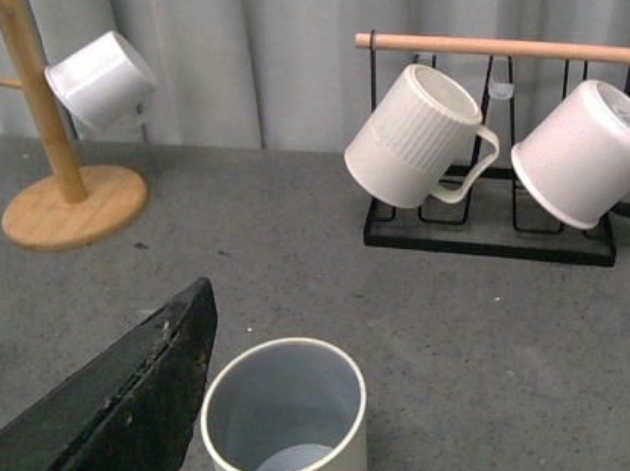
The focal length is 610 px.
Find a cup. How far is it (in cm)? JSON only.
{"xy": [426, 117], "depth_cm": 46.4}
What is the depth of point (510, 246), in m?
0.535
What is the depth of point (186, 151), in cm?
70.3
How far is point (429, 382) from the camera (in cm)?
42.4
